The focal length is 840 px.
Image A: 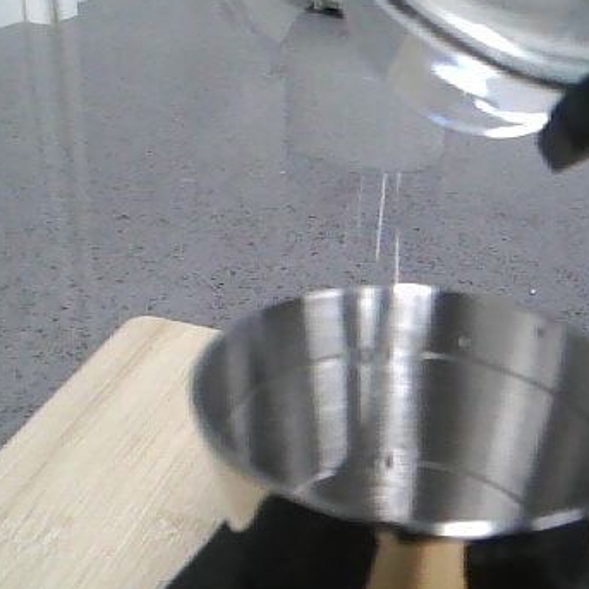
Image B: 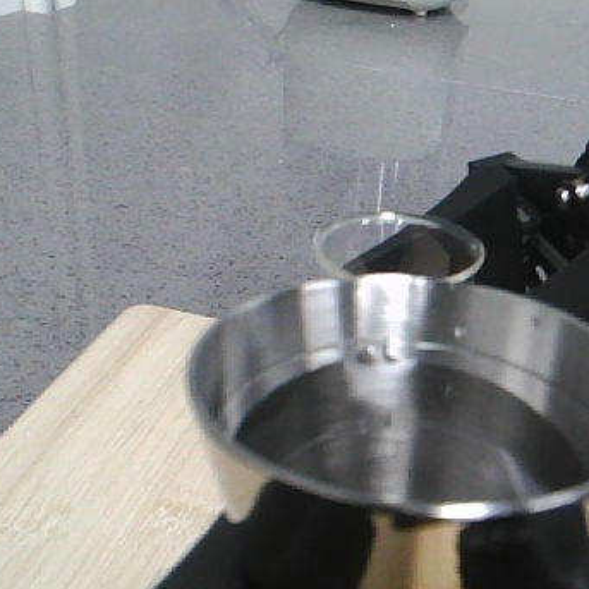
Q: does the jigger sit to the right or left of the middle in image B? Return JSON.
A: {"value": "right"}
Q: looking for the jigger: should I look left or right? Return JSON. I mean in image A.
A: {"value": "right"}
